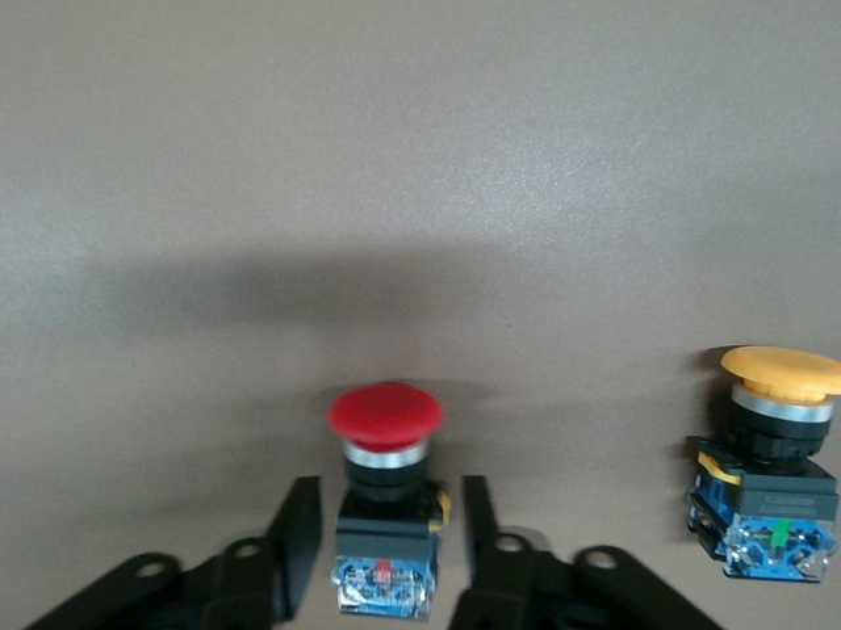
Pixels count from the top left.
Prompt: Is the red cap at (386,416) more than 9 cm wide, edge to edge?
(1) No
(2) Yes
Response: (1) No

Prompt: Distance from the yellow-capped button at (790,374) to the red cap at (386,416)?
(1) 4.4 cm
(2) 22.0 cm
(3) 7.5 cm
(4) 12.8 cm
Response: (4) 12.8 cm

